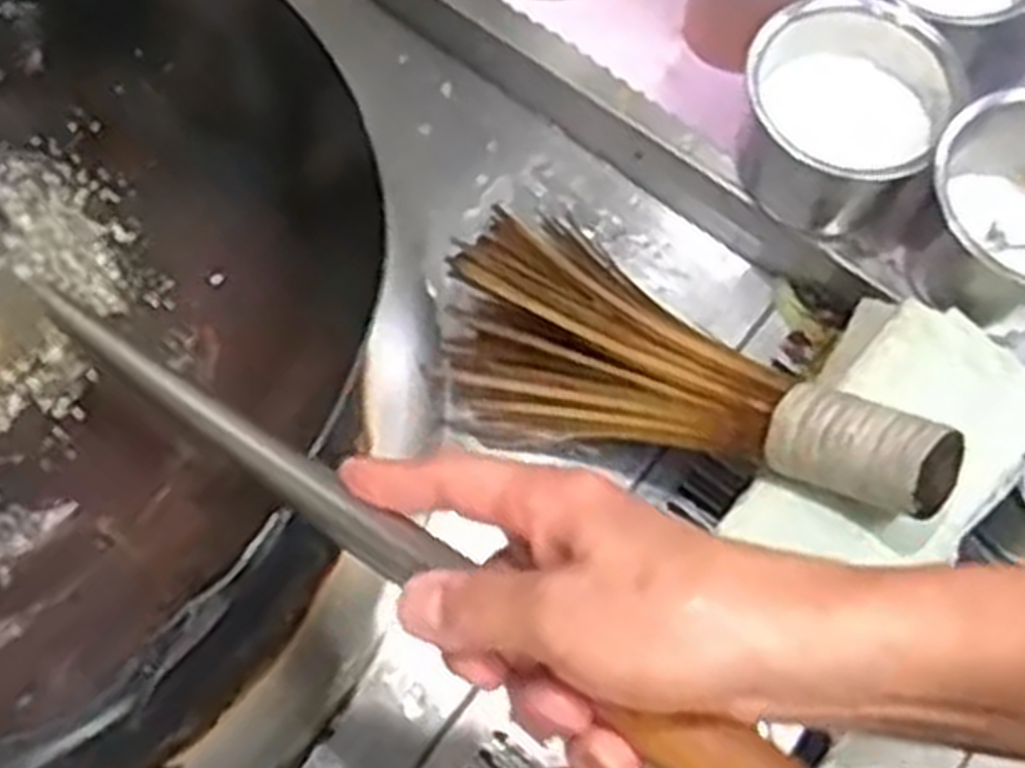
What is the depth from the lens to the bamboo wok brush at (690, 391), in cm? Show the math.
Edge pixels: (445, 339), (964, 440)
Physical size across the line of sight ≈ 28.4 cm
Apparent size = √((964 - 445)² + (440 - 339)²) = 529 px
Focal length ≈ 1290 px
Distance from the camera = focal length · physical size / apparent size = 1290 · 28.4 / 529 = 69.3 cm
